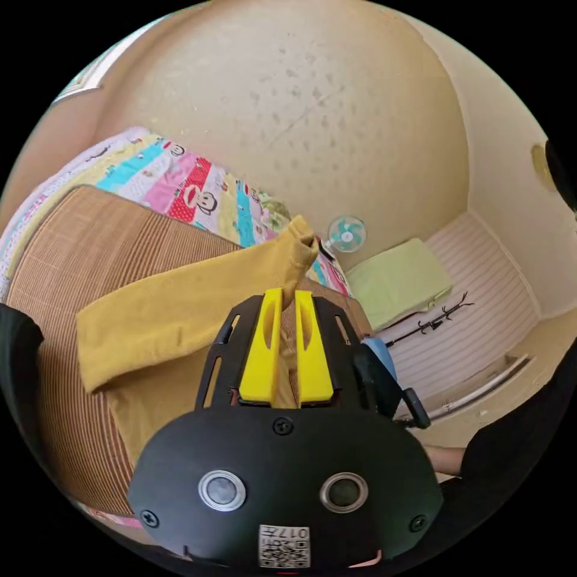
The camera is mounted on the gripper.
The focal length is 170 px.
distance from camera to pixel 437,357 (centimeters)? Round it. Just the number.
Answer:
166
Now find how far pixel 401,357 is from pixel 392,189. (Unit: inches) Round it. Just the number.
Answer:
83
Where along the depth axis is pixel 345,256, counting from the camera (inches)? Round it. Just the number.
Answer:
80
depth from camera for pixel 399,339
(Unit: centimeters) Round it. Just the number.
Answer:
203
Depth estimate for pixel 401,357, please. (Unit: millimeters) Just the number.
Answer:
1981
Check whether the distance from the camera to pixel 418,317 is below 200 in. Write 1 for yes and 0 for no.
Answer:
1
